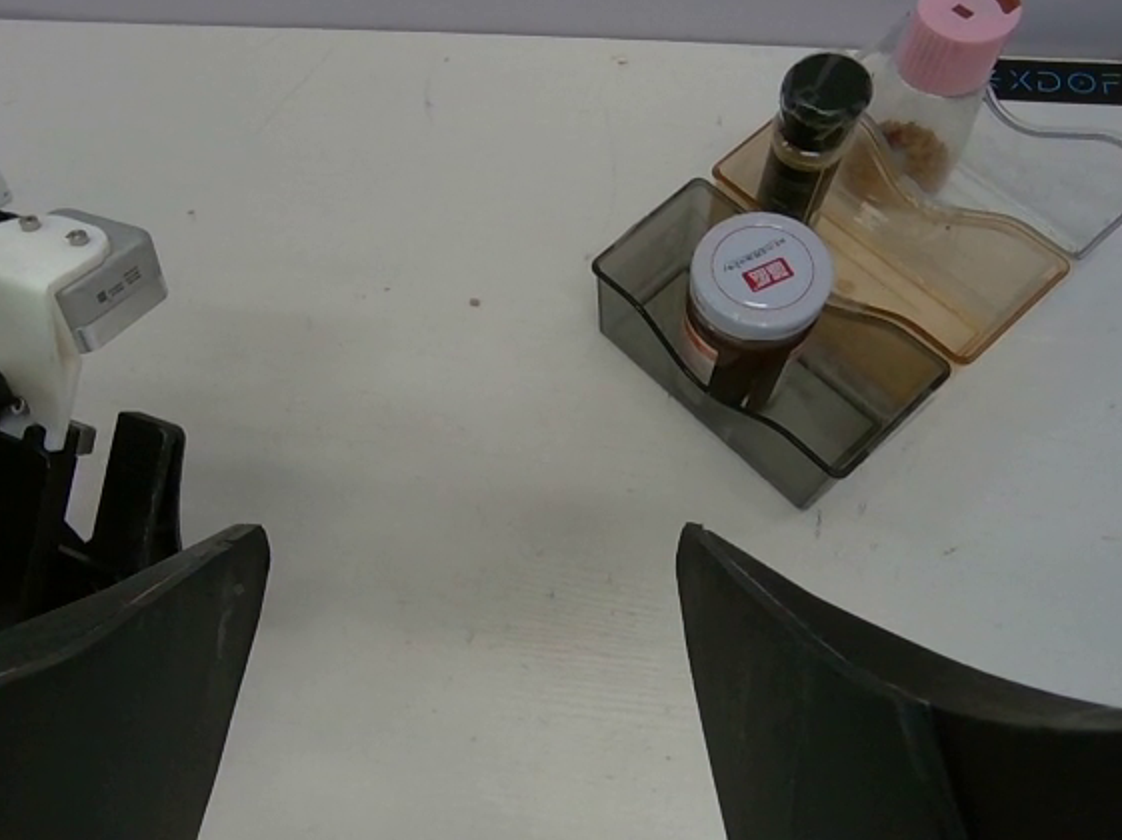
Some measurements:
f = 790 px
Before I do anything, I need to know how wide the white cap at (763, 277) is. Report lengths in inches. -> 2.4
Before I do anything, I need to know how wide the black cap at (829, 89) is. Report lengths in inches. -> 1.6
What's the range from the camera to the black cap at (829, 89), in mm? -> 366
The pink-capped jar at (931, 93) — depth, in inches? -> 15.5
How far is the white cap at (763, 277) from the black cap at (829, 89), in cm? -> 10.5
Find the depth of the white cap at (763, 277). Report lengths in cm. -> 34.3
